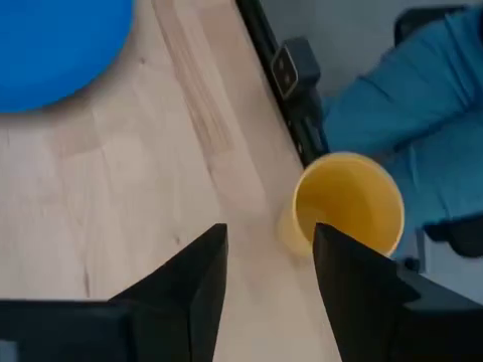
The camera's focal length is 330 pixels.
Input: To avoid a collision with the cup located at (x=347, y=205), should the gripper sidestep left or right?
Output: left
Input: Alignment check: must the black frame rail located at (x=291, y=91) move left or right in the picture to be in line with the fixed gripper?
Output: left
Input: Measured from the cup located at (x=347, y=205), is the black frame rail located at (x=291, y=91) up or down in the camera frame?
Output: up
